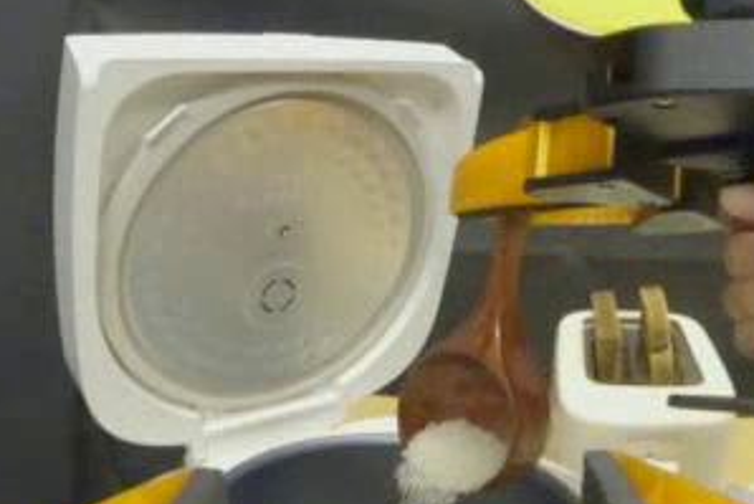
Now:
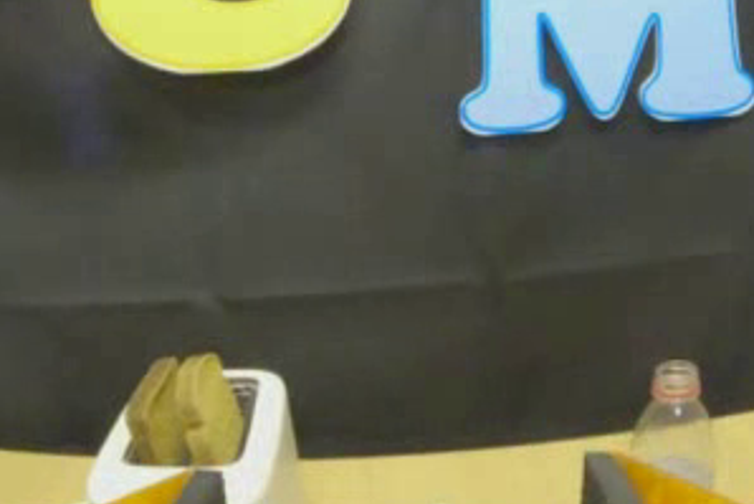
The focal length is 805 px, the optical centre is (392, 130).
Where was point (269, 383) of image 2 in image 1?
[689, 327]
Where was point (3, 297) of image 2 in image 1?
hidden
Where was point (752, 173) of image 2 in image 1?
out of view
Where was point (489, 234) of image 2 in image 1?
out of view
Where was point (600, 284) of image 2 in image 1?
out of view
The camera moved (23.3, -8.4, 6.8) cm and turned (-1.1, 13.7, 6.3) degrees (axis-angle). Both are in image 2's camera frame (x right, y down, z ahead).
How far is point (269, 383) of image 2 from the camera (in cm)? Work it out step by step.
In image 1: (689, 327)
Lens distortion: too large to triangulate
Depth by eye ~ 68.3 cm
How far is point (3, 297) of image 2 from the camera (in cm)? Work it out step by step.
In image 1: hidden, so can't triangulate
Depth by eye ~ 87.1 cm
